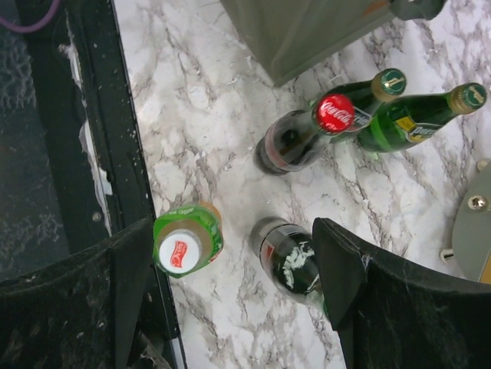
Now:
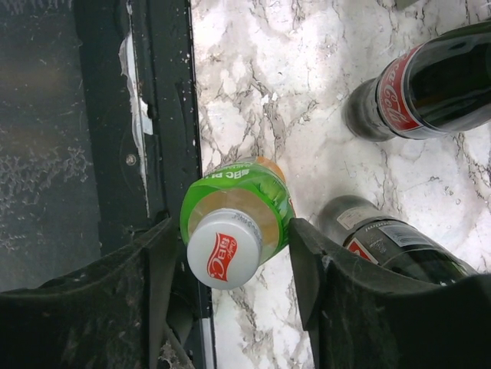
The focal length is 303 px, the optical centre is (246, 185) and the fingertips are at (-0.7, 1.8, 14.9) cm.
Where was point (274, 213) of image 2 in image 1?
[208, 232]
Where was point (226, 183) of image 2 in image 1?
[178, 217]
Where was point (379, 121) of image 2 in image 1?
[272, 163]
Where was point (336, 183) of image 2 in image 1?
[258, 209]
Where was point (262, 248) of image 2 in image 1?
[203, 252]
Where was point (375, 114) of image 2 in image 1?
[268, 159]
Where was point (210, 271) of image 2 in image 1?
[172, 263]
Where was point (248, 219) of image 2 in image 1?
[193, 234]
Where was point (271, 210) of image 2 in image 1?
[207, 230]
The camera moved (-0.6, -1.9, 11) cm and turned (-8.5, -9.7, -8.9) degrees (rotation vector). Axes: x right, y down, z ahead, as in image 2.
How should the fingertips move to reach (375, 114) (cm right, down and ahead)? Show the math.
In image 1: (268, 159)
Lens distortion: small
With the camera's turn undone = (268, 159) rotated by (8.5, 9.7, 8.9) degrees = (329, 120)
Shift in x = 329 - 375 = -46 px
Pixels from centre = 329 - 246 = 83 px
Depth = (focal length * move right - pixels from centre * move ahead) / shift = (303 * (-0.6) - 83 * 11) / (-46) = (-181.8 - 913) / (-46) = -1094.8 / (-46) = 23.8 cm
Right of the camera = (x - centre x) * depth / focal length = (375 - 246) * 23.8 / 303 = 10.1 cm
Down from the camera = (y - centre y) * depth / focal length = (114 - 185) * 23.8 / 303 = -5.6 cm
Offset = (right, down, depth) - fingertips = (10.1, -5.6, 23.8) - (-0.7, 1.8, 14.9) = (10.8, -7.4, 8.9) cm
Between the fingers? no
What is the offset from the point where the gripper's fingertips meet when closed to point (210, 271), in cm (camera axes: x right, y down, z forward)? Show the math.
In image 1: (172, 263)
Lens distortion: small
With the camera's turn undone = (172, 263) rotated by (8.5, 9.7, 8.9) degrees = (219, 207)
Shift in y = 207 - 271 = -64 px
Pixels from centre = 207 - 185 = 22 px
Depth = (focal length * move down - pixels from centre * move ahead) / shift = (303 * (-1.9) - 22 * 11) / (-64) = (-575.7 - 242) / (-64) = -817.7 / (-64) = 12.8 cm
Right of the camera = (x - centre x) * depth / focal length = (210 - 246) * 12.8 / 303 = -1.5 cm
Down from the camera = (y - centre y) * depth / focal length = (271 - 185) * 12.8 / 303 = 3.6 cm
Offset = (right, down, depth) - fingertips = (-1.5, 3.6, 12.8) - (-0.7, 1.8, 14.9) = (-0.8, 1.8, -2.1) cm
Between the fingers? maybe
